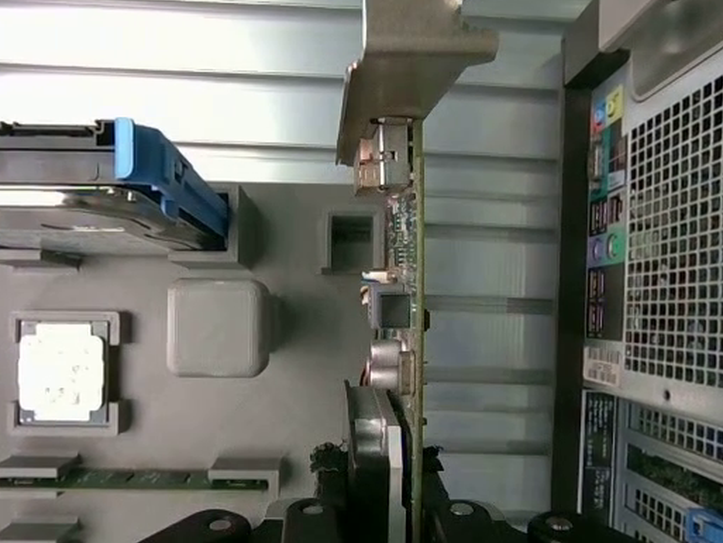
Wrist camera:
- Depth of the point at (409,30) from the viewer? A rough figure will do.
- Looking through the camera, the point at (409,30) is about 10 centimeters away.
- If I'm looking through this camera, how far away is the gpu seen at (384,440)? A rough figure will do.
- The estimated depth of the gpu seen at (384,440) from the camera is 13 centimeters.
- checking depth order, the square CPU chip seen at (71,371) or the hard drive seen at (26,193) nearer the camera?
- For the square CPU chip seen at (71,371) versus the hard drive seen at (26,193), closer to the camera is the hard drive.
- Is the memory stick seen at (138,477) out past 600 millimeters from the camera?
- no
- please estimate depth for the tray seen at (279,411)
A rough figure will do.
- The camera is separated from the tray seen at (279,411) by 30 centimeters.
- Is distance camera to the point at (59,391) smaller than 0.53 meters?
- yes
